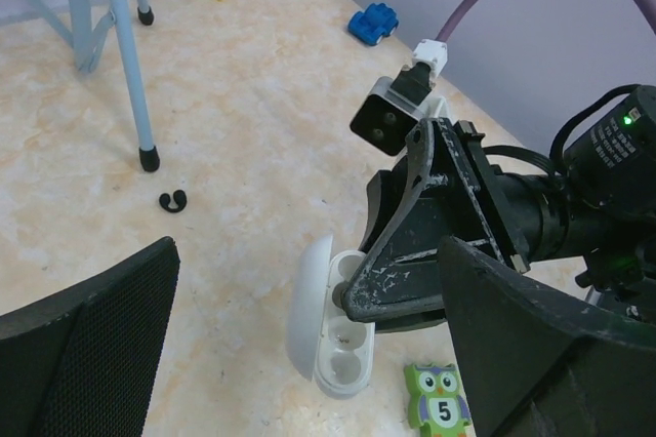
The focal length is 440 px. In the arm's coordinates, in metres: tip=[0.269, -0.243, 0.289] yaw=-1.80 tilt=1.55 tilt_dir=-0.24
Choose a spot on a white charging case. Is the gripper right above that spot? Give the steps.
White charging case: pixel (329, 342)
Going straight down, the gripper lands at: (209, 419)
Error right in the image ≈ 0.024 m
Error up in the image ≈ -0.013 m, after correcting for the viewing angle (in raw pixels, the point is above the landing spot)
Image right, in the arm's axes = (cos(yaw), sin(yaw)) = (cos(-1.80), sin(-1.80)) = (-0.227, -0.974)
Image up, in the arm's axes = (-sin(yaw), cos(yaw)) = (0.974, -0.227)
Move = error right × image right + error up × image up = 0.024 × (-0.227, -0.974) + (-0.013) × (0.974, -0.227) = (-0.018, -0.020) m
New position = tip + move = (0.269, -0.243) + (-0.018, -0.020) = (0.251, -0.263) m
Length of the move = √((-0.018)² + (-0.020)²) = 0.027 m
Lined up (within 0.02 m)? 0.027 ≥ 0.02, so no
